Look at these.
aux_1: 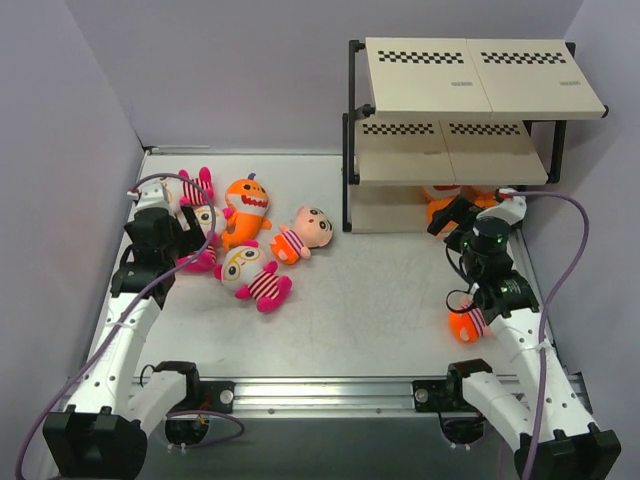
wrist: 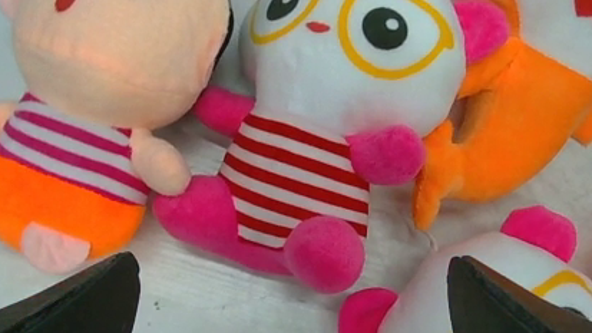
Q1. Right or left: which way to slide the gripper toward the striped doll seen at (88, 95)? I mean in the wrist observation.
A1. left

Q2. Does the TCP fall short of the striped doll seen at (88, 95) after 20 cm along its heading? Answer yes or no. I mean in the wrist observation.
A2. No.

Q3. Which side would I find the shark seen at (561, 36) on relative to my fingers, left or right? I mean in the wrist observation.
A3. right

